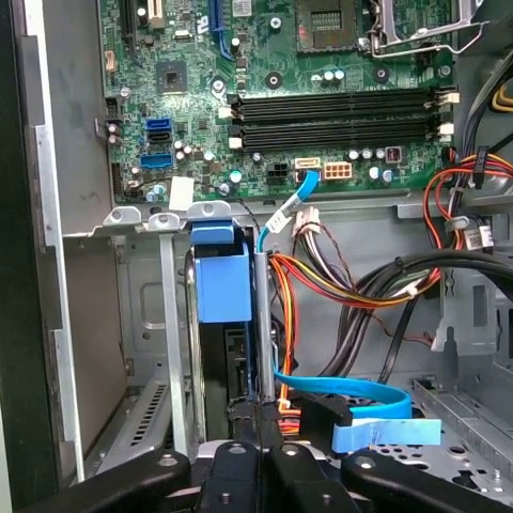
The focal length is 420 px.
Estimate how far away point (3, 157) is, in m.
0.150
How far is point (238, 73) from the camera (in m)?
0.297
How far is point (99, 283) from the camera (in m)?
0.280
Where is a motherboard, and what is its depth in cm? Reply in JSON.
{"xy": [235, 95], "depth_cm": 28.4}
